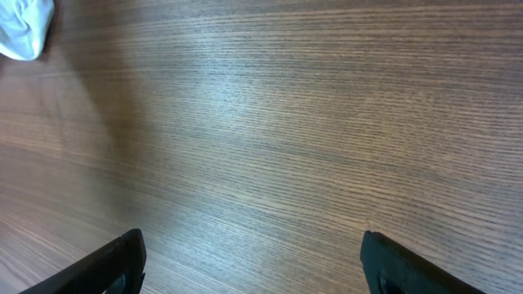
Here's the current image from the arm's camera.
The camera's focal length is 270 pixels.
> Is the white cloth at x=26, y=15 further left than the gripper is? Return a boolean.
True
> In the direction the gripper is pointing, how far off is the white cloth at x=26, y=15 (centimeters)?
Approximately 27.7 cm.
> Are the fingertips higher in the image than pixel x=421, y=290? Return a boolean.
True.
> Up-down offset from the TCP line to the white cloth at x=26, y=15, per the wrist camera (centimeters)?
The white cloth at x=26, y=15 is 8.4 cm up.
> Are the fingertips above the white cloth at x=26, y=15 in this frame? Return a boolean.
False.
